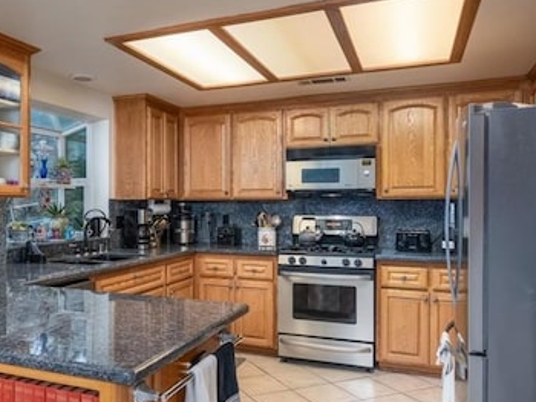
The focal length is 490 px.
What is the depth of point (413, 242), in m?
4.23
